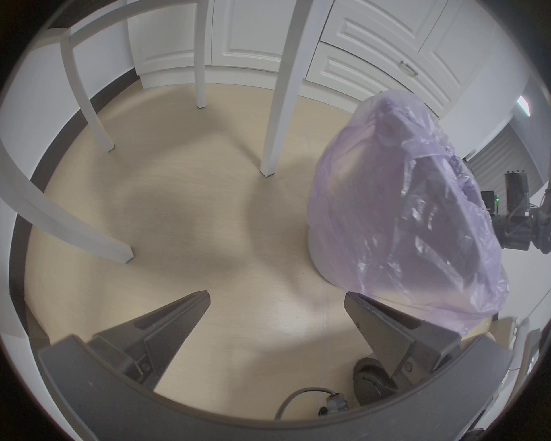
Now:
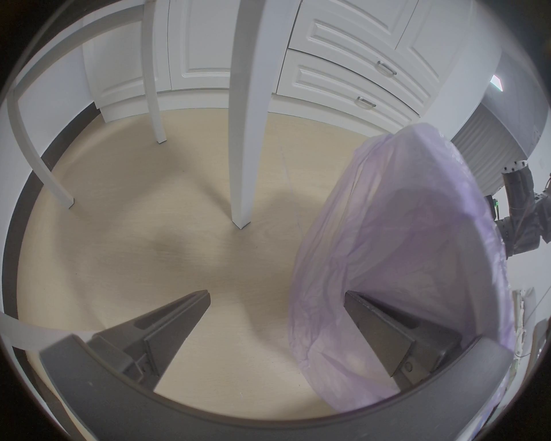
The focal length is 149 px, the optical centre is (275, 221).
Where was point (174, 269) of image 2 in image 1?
[207, 198]
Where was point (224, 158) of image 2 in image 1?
[256, 126]
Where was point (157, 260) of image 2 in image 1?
[193, 191]
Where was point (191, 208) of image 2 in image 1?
[227, 157]
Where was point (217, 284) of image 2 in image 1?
[242, 213]
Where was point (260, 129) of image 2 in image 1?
[296, 93]
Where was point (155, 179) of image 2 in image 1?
[195, 134]
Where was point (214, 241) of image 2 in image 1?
[244, 182]
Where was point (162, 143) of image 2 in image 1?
[202, 108]
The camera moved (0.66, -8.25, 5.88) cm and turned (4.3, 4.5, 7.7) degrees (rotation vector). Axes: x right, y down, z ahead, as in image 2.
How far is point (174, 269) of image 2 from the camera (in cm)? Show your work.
Same point in image 1: (207, 198)
Lens distortion: too large to triangulate
Depth by eye ≈ 20.6 cm
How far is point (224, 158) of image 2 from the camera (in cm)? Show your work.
Same point in image 1: (256, 126)
Lens distortion: too large to triangulate
Depth by eye ≈ 35.0 cm
